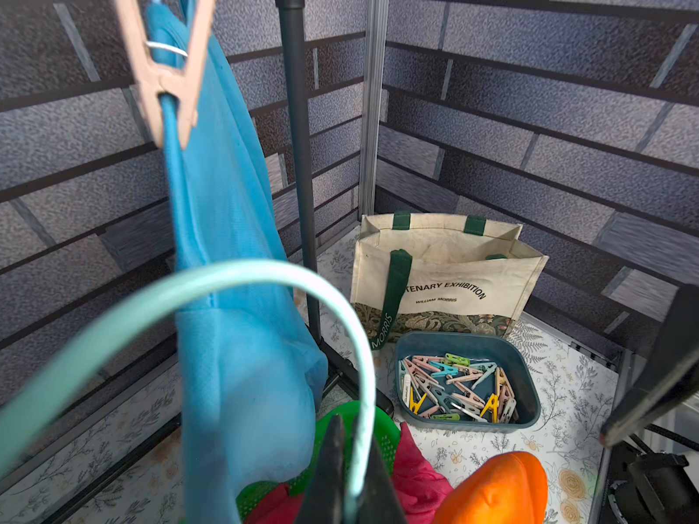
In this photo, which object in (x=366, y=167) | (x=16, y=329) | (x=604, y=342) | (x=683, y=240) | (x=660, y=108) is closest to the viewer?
(x=16, y=329)

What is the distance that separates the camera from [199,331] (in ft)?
0.353

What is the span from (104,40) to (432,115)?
0.599 meters

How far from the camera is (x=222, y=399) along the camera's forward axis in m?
0.120

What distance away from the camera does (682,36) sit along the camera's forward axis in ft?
1.331

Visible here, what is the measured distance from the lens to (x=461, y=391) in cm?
58.1

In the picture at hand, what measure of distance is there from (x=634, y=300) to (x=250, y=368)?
77.3cm

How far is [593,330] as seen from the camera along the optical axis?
0.687 m

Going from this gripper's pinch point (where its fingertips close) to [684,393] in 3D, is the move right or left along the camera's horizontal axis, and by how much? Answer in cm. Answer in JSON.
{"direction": "right", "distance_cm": 17.1}

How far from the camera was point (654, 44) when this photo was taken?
16.71 inches

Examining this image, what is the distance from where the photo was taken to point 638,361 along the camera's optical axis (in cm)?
64.1

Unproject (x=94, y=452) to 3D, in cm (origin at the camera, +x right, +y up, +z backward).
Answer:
(-43.5, -30.3, -49.4)

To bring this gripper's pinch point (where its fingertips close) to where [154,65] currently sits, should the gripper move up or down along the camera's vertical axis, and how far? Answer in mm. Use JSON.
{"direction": "up", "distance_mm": 117}

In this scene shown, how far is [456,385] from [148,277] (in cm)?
61.5

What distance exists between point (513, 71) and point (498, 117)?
7.6 centimetres

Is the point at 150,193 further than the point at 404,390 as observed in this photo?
No

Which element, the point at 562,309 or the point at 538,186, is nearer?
the point at 538,186

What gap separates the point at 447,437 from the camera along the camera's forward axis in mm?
531

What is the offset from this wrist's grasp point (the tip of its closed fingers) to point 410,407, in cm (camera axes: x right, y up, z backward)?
(11.6, -20.5, -46.0)

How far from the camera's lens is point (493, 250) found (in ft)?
2.025

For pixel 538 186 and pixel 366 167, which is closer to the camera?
pixel 538 186

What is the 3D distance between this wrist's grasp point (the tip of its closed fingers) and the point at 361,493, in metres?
0.031

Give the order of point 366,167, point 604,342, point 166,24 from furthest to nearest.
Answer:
point 366,167 > point 604,342 > point 166,24

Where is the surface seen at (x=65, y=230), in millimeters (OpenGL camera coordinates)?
(-403, 42, -410)

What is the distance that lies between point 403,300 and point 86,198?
20.71 inches

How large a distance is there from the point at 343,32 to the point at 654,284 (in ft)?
2.531

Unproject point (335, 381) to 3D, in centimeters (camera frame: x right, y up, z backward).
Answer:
(-2.8, -21.8, -57.3)
